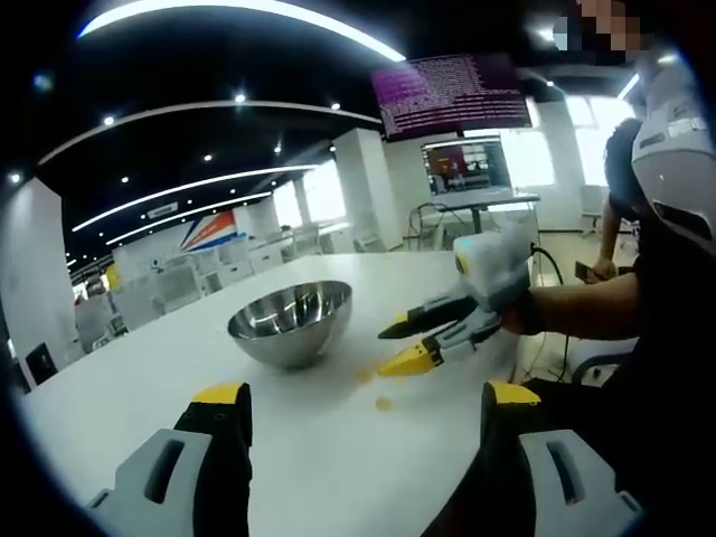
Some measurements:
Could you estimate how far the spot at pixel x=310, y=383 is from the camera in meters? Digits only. 0.303
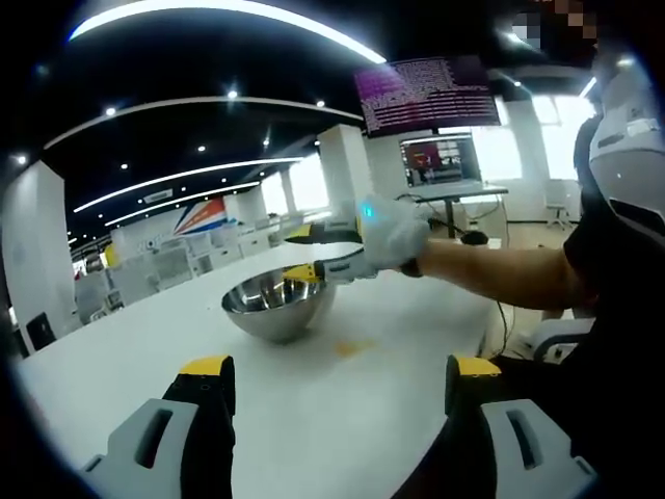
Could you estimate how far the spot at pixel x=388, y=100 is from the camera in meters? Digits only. 0.760
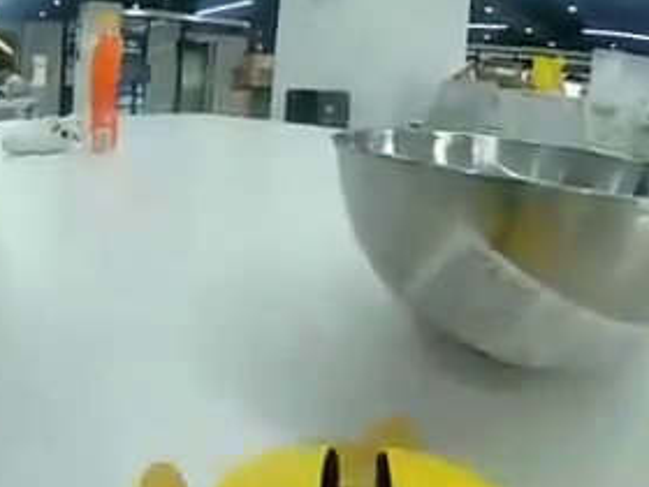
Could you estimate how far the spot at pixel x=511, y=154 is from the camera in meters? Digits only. 0.293
